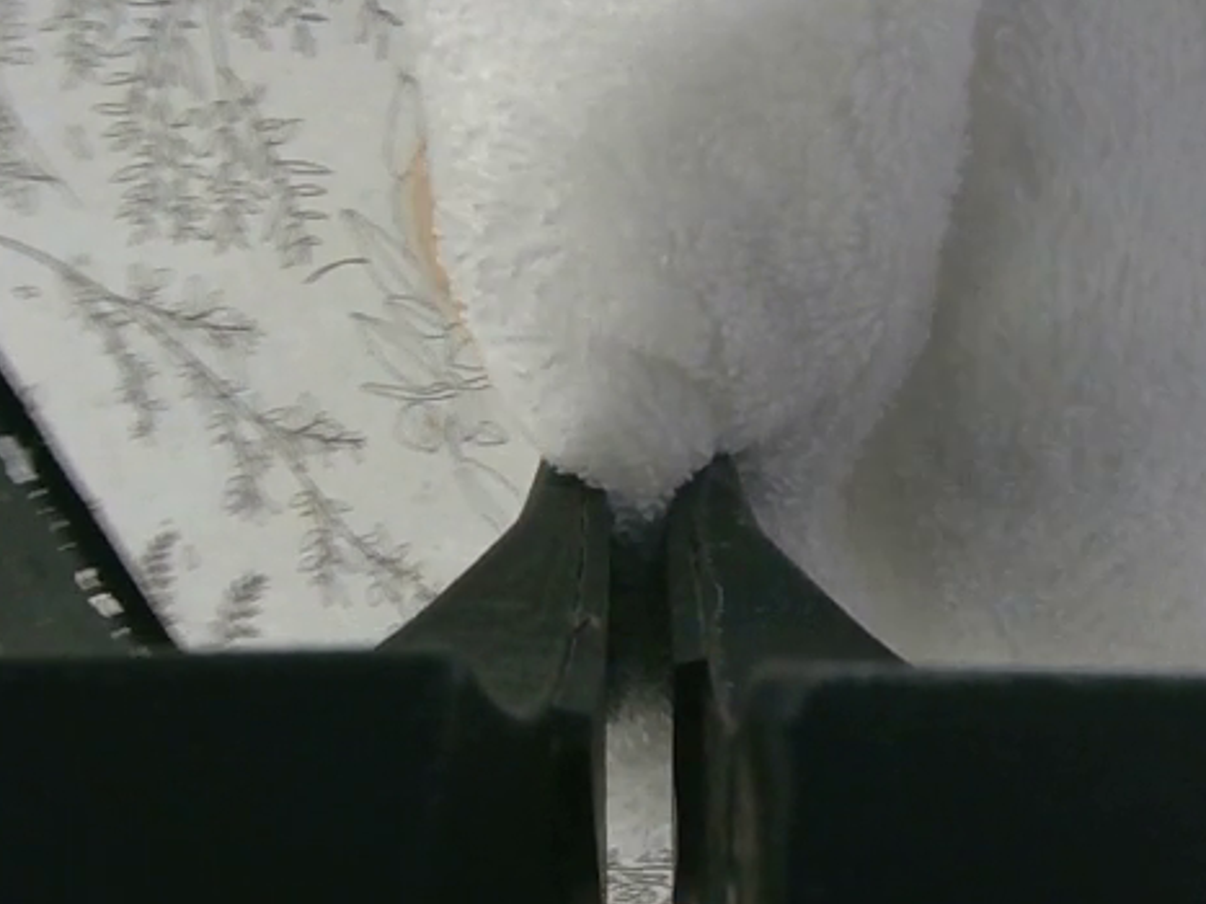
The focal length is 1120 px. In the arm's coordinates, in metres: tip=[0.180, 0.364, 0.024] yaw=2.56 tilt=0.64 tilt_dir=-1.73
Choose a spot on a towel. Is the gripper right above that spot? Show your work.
Towel: pixel (1080, 63)
Where the gripper would land: (688, 397)
Error right in the image ≈ 0.051 m
Error up in the image ≈ 0.050 m
Image right, in the arm's axes = (cos(yaw), sin(yaw)) = (cos(2.56), sin(2.56)) = (-0.836, 0.549)
Image up, in the arm's axes = (-sin(yaw), cos(yaw)) = (-0.549, -0.836)
Move = error right · image right + error up · image up = 0.051 · (-0.836, 0.549) + 0.050 · (-0.549, -0.836) = (-0.070, -0.014) m
Target = tip + move = (0.180, 0.364) + (-0.070, -0.014) = (0.110, 0.350) m
Distance to move = √((-0.070)² + (-0.014)²) = 0.071 m
Lined up (within 0.02 m)? 0.071 ≥ 0.02, so no
